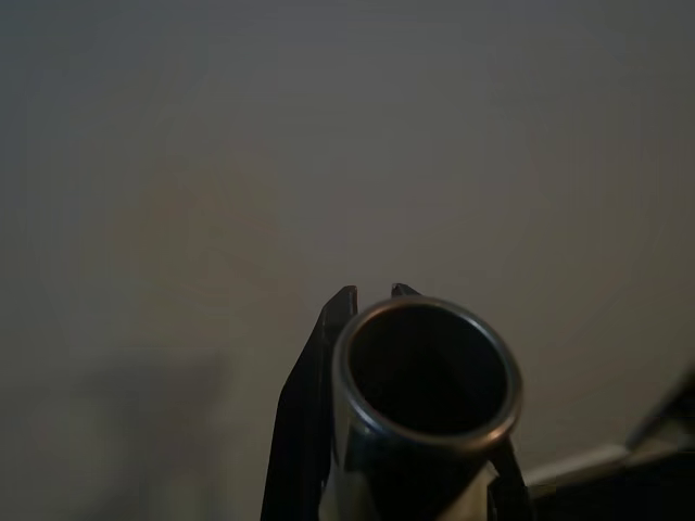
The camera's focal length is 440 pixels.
Tell me the distance between the camera and pixel (331, 464). In cm, please. No need to be exact. roughly 7 cm
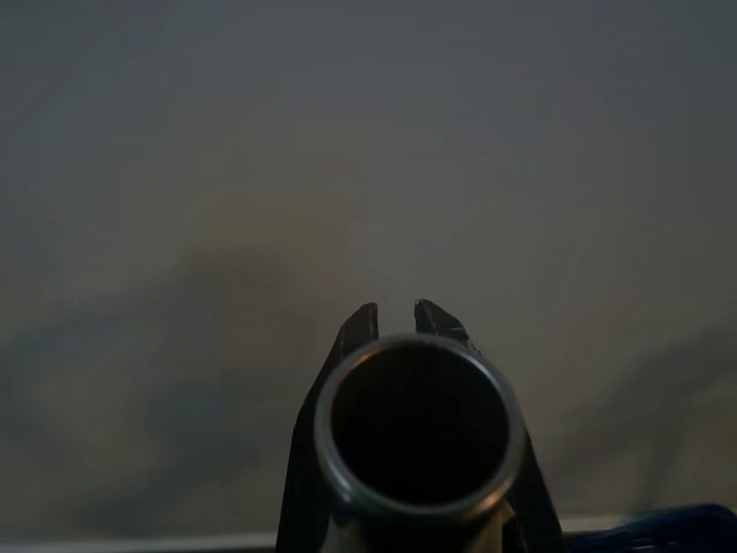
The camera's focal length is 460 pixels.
Tell me the distance between the camera and pixel (363, 372). In cm, please. No need to be exact. roughly 7 cm
